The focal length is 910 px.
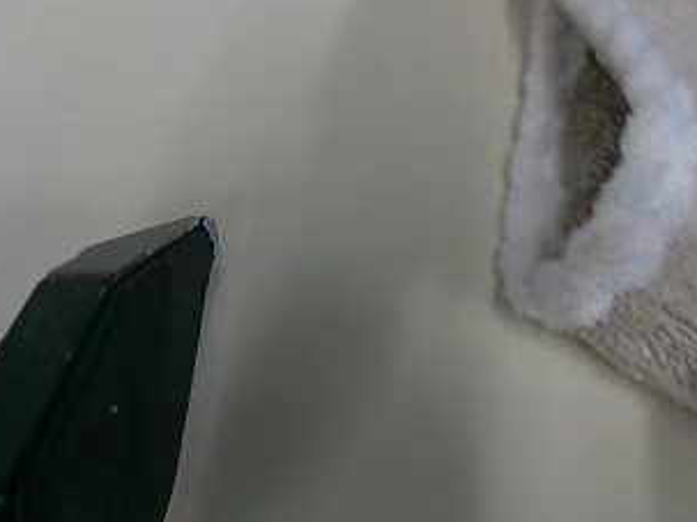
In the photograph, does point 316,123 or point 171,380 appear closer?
point 171,380

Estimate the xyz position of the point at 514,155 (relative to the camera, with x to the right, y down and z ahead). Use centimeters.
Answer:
(2.6, -1.7, 14.1)

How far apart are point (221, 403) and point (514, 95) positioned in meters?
0.072

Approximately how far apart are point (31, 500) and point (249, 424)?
47 mm

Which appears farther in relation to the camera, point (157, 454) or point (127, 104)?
point (127, 104)

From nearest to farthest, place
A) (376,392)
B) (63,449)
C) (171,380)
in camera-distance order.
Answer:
(63,449) < (171,380) < (376,392)

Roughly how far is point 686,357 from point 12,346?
95mm

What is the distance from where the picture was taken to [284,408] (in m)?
0.113

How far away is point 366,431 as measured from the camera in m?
0.115

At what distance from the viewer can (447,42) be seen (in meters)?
0.152

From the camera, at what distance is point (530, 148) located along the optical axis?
0.463 feet

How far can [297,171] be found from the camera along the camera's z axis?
0.130 metres

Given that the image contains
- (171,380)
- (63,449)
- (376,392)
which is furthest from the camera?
(376,392)

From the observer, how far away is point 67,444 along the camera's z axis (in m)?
0.068

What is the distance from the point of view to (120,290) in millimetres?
79

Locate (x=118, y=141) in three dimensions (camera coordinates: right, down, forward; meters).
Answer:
(-0.030, -0.016, 0.123)

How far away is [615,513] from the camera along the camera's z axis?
12.1 centimetres

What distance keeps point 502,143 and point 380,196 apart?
24 mm

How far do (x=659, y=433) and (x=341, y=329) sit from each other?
48mm

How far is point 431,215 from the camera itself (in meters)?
0.134

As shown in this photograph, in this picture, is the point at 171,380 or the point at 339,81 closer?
the point at 171,380

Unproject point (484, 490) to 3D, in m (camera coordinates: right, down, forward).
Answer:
(0.017, 0.029, 0.117)
